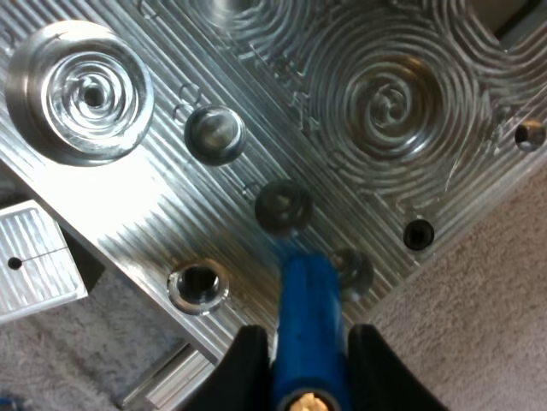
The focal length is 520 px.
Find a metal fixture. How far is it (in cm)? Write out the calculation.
Pixel: (80, 93)
Edge pixels: (79, 21), (79, 164)
Size in the image = 164 - 21 = 143 px
Physical size: about 4.0 cm
Depth = focal length * physical size / size in the image = 520 * 4.0 / 143 = 14.5 cm
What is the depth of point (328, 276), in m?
0.14
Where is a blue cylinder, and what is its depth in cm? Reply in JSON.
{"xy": [310, 359], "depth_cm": 9.4}
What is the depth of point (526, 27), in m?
0.16
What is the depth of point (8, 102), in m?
0.15
